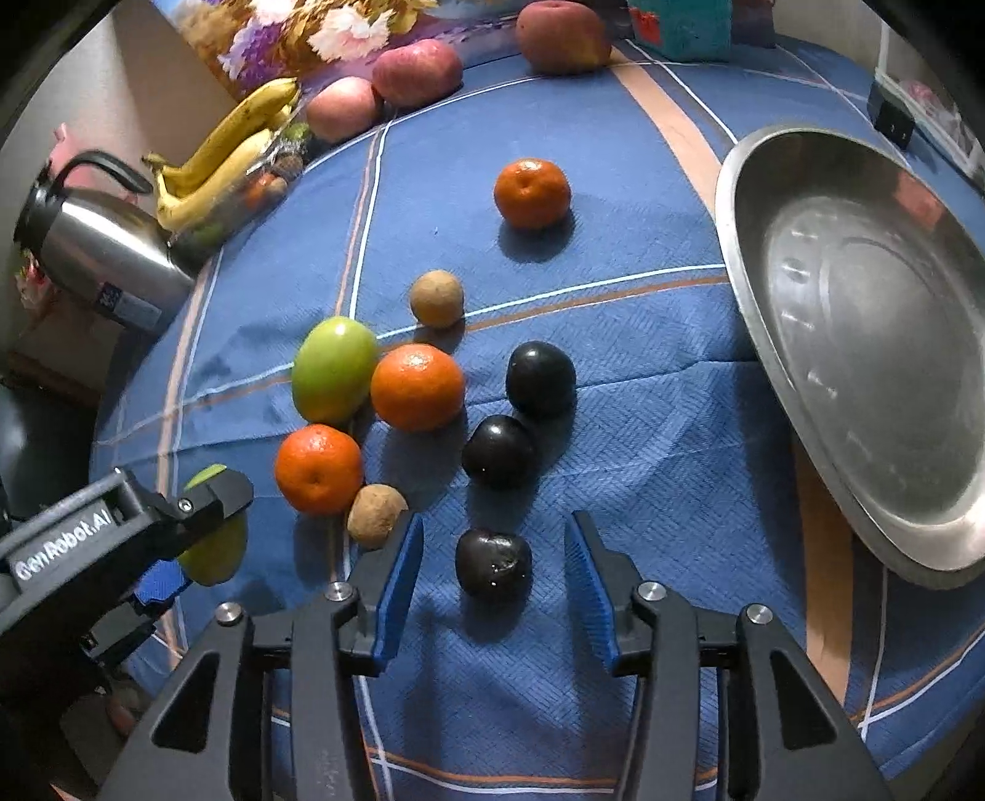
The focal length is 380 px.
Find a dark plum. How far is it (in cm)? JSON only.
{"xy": [494, 564], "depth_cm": 12.0}
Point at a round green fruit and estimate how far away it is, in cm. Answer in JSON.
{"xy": [333, 368], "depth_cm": 15.0}
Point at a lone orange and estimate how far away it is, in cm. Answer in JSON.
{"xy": [532, 192], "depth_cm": 14.5}
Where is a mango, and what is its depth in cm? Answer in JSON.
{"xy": [212, 548], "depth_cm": 11.7}
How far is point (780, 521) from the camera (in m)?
0.106
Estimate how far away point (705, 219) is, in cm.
13.9
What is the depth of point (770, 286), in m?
0.124
